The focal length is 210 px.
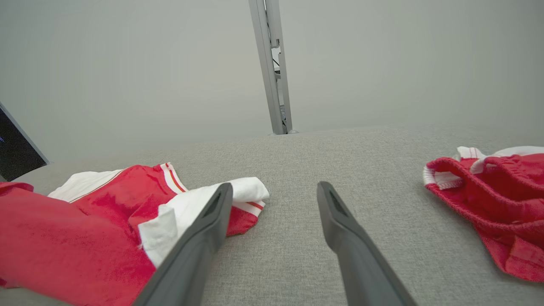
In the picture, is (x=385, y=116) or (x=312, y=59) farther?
(x=385, y=116)

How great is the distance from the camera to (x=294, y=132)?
0.698 meters

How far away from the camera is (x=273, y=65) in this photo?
59.1 centimetres

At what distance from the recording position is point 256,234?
0.200 metres

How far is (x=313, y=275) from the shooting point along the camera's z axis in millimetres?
161

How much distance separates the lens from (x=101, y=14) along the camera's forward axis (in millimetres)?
540

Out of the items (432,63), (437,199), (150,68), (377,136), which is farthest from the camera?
(150,68)

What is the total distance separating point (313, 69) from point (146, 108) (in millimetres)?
539

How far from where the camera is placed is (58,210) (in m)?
0.176

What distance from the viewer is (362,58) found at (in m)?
0.546

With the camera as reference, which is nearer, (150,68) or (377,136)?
(377,136)

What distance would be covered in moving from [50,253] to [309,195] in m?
0.222

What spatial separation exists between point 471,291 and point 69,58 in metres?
0.982

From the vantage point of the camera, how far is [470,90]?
0.544 m

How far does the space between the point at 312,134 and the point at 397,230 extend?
23.2 centimetres

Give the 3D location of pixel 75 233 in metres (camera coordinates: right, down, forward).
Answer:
(-0.153, 0.050, 0.157)

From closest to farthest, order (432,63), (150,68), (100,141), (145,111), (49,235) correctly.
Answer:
1. (49,235)
2. (432,63)
3. (150,68)
4. (145,111)
5. (100,141)

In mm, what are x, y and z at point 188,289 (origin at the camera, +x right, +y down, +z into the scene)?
(-24, 35, 60)

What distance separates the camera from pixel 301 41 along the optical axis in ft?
1.791

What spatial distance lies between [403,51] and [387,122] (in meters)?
0.191

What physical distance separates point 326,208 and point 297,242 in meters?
0.109

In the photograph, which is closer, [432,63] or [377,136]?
[377,136]

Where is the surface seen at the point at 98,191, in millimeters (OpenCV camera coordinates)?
(-247, 31, 292)
